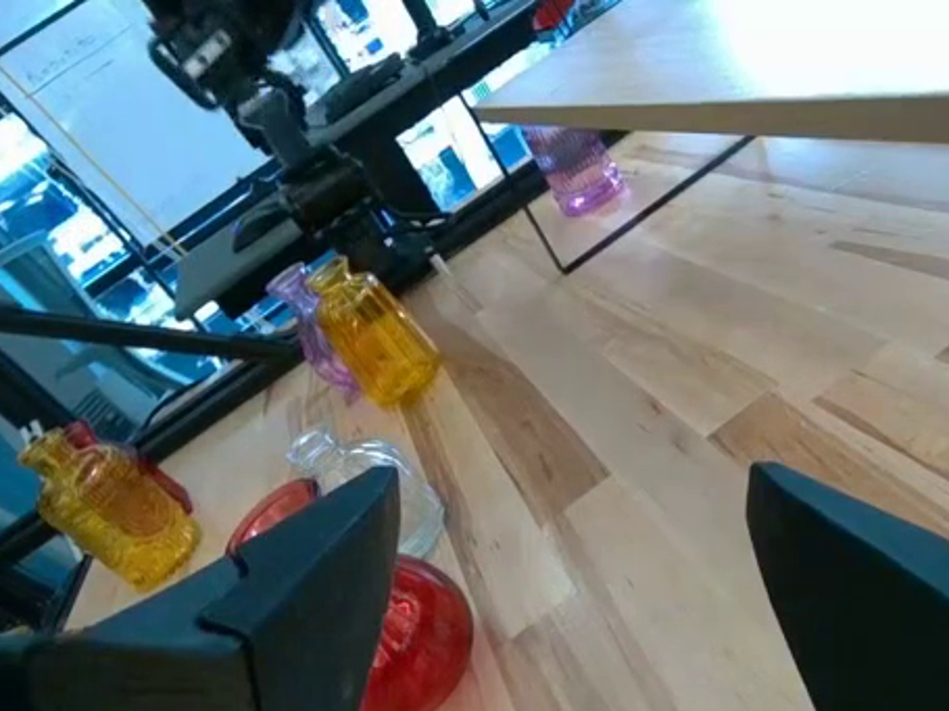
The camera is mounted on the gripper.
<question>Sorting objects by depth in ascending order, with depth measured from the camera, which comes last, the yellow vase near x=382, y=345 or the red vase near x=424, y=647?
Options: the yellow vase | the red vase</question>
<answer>the yellow vase</answer>
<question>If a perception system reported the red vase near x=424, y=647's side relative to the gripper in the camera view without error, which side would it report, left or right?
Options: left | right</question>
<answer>left</answer>
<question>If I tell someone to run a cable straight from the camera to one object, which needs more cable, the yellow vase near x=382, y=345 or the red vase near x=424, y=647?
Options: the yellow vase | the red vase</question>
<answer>the yellow vase</answer>
